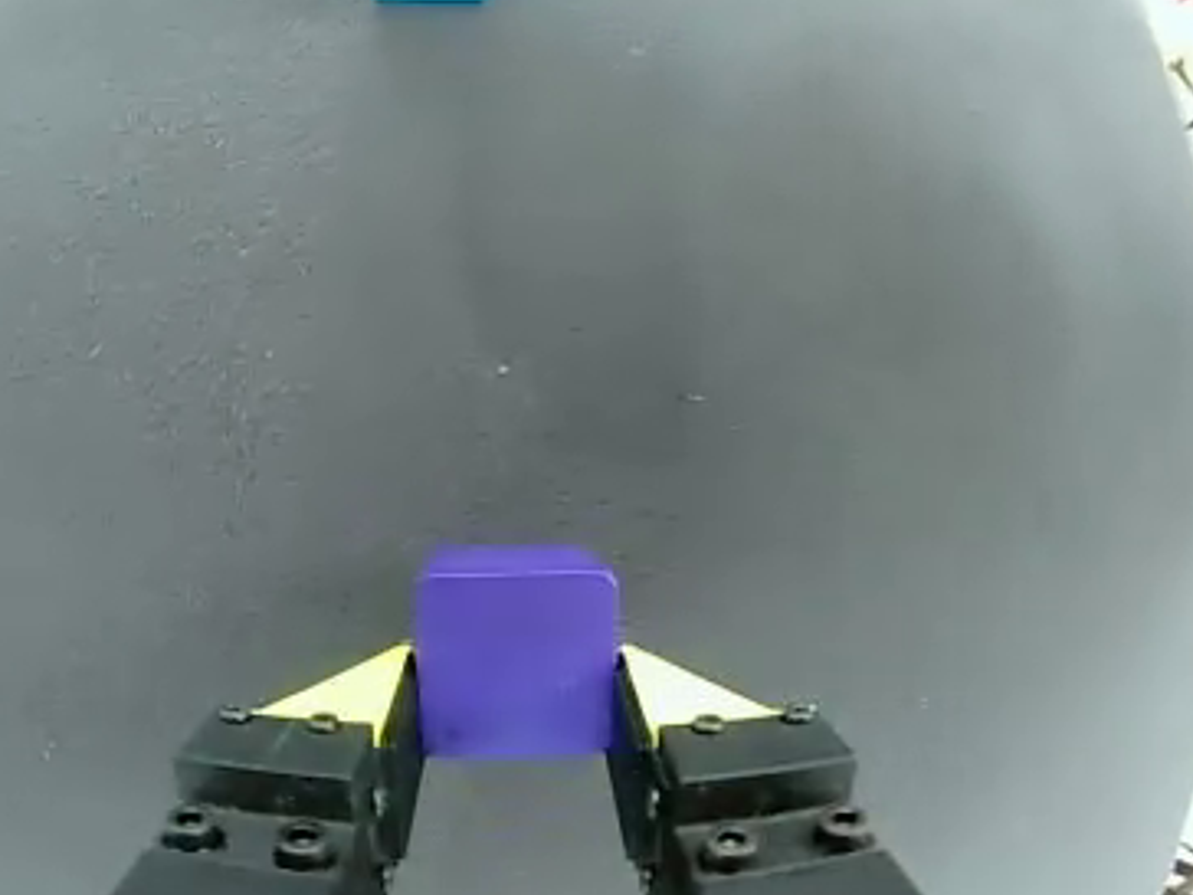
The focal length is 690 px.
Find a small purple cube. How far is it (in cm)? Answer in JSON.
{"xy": [516, 617], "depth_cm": 10.1}
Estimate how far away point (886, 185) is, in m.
0.169
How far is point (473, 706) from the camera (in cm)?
9.9
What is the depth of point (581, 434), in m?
0.153
